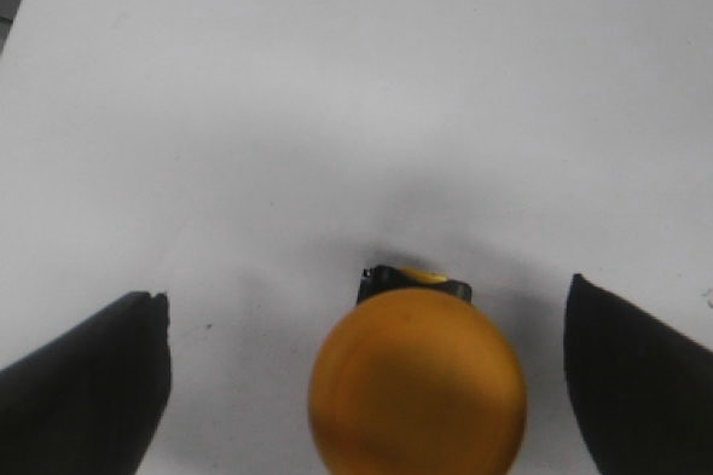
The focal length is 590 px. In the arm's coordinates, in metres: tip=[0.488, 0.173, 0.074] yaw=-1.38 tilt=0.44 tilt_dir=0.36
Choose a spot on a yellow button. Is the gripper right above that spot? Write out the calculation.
Yellow button: pixel (417, 394)
Spot straight below the gripper: (366, 364)
Offset right in the image: about 0.010 m
Offset up in the image: about -0.002 m
Image right, in the arm's axes = (cos(yaw), sin(yaw)) = (cos(-1.38), sin(-1.38)) = (0.190, -0.982)
Image up, in the arm's axes = (-sin(yaw), cos(yaw)) = (0.982, 0.190)
Move = offset right * image right + offset up * image up = 0.010 * (0.190, -0.982) + (-0.002) * (0.982, 0.190) = (0.000, -0.010) m
Goal = tip + move = (0.488, 0.173) + (0.000, -0.010) = (0.488, 0.163) m
Length of the move = sqrt(0.000^2 + (-0.010)^2) = 0.010 m
Lined up (within 0.02 m)? 0.010 < 0.02, so yes
